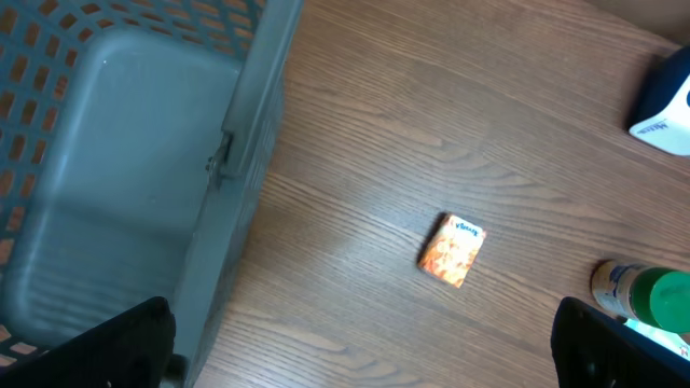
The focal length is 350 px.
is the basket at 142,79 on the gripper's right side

Nope

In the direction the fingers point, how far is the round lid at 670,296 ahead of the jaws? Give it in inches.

About 8.3 inches

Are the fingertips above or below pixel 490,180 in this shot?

Below

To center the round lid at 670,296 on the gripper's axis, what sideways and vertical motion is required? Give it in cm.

34.1 centimetres to the right, then 18.5 centimetres down

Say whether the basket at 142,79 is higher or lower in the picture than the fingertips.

Higher

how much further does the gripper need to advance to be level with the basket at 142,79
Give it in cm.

About 35.4 centimetres

